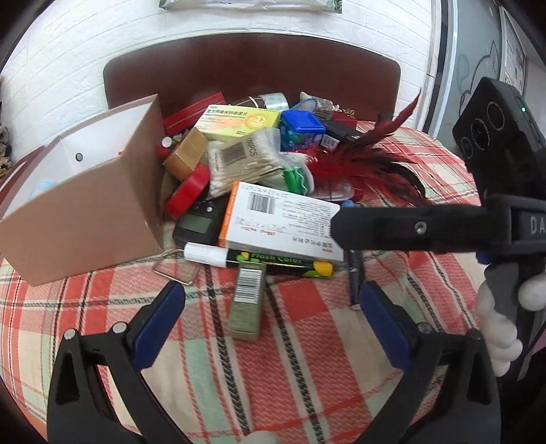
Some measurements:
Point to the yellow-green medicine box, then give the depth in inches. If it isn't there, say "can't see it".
(x=239, y=121), 11 inches

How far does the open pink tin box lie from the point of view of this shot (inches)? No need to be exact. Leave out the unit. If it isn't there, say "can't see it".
can't see it

